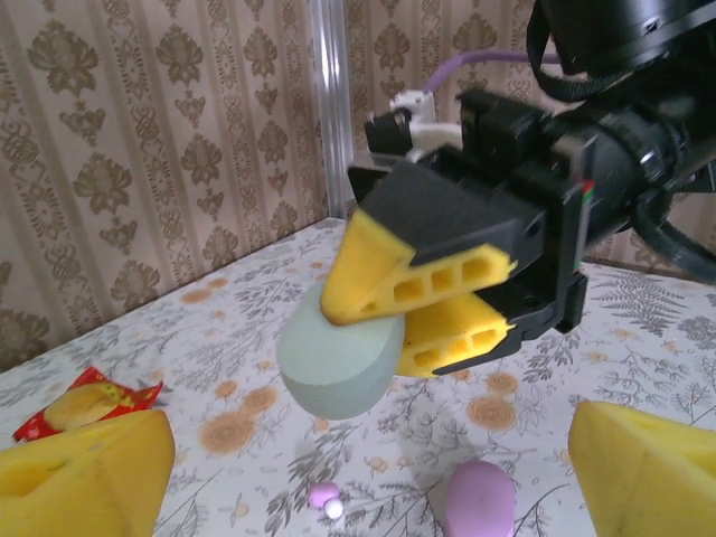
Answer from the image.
Input: What distance separates the floral tabletop at <201, 347> from the camera? Don't use digits.
Output: forty-seven centimetres
Input: What distance separates the point at <209, 373> from the camera? Don't use digits.
Output: forty-three centimetres
Input: What distance separates the snack packet at <84, 405> from the camera? Don't use digits.
Output: thirty-six centimetres
Input: What distance separates the point at <666, 439> from the camera? Don't use digits.
Output: seven centimetres
Input: What distance separates the pale green rounded case at <336, 375> from the camera? Don't use digits.
Output: fourteen centimetres
Input: What distance separates the purple egg-shaped case at <481, 500> from the camera? Don't use digits.
Output: twenty-six centimetres
